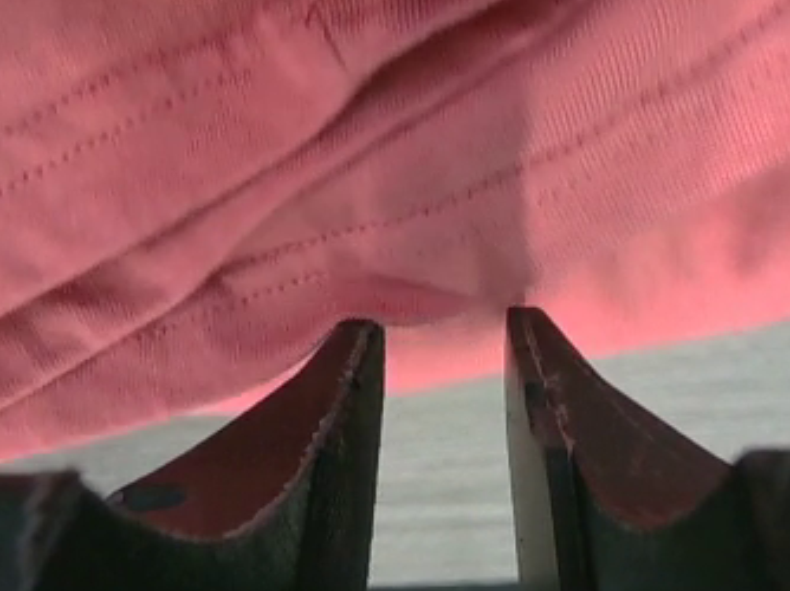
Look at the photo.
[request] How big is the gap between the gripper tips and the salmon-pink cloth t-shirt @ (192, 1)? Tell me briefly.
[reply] The salmon-pink cloth t-shirt @ (192, 1) sits 0.065m from the gripper's fingertips.
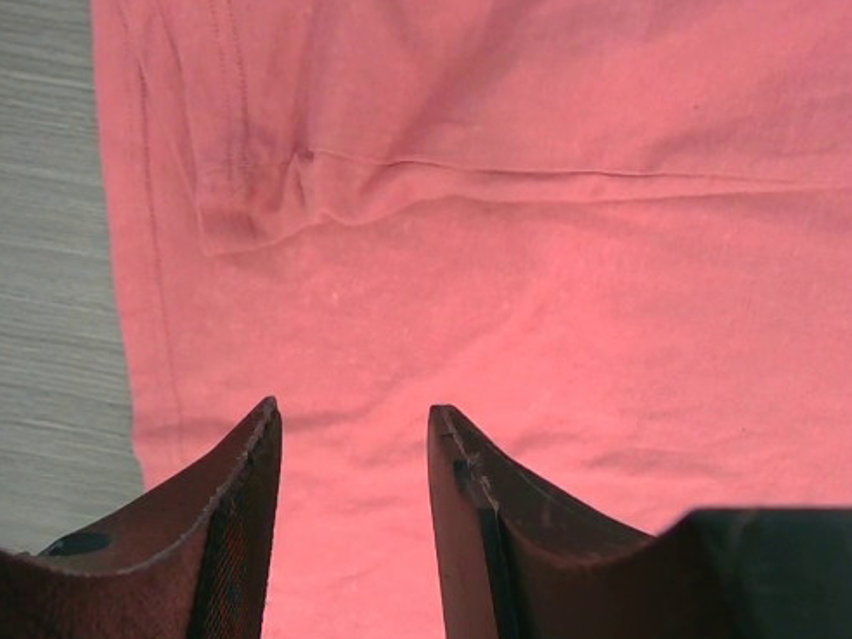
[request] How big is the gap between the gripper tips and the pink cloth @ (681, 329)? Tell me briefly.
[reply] The pink cloth @ (681, 329) sits 0.172m from the gripper's fingertips.
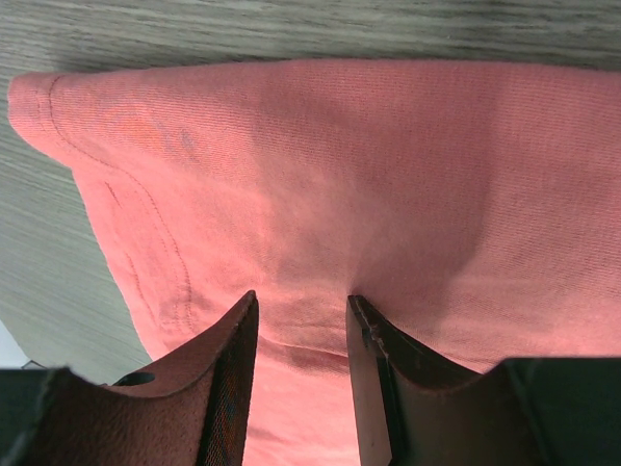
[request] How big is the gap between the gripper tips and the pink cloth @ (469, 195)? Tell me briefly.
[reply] The pink cloth @ (469, 195) sits 0.073m from the gripper's fingertips.
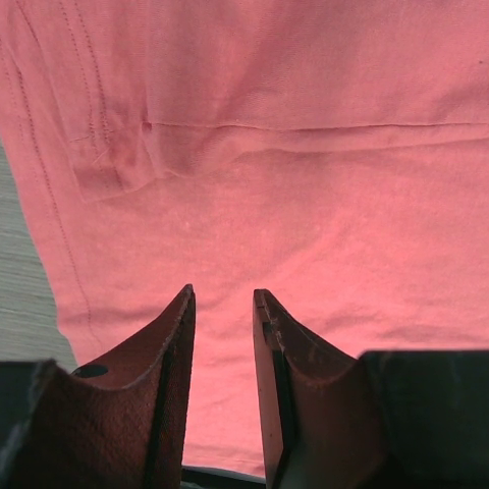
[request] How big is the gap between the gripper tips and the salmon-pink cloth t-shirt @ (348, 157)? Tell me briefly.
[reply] The salmon-pink cloth t-shirt @ (348, 157) sits 0.089m from the gripper's fingertips.
